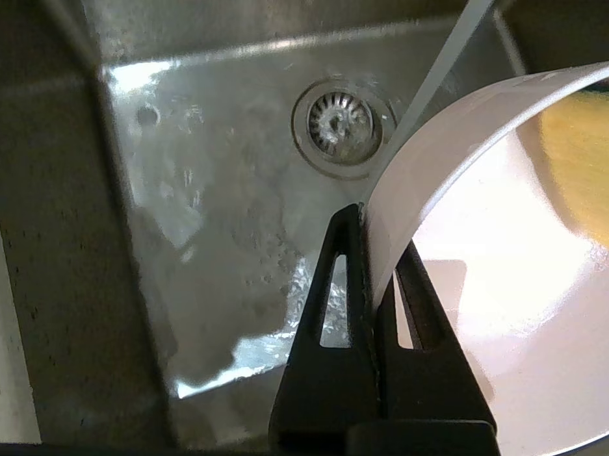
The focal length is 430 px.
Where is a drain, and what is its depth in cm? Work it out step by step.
Position in the image: (343, 119)
Edges: (297, 102), (379, 148)
Size in the image = sqrt((379 - 297)^2 + (148 - 102)^2) = 94 px
Physical size ≈ 9.8 cm
Depth = focal length * physical size / size in the image = 430 * 9.8 / 94 = 44.8 cm
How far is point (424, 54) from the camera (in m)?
0.48
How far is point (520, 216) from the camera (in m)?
0.16
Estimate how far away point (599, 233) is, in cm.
15.4
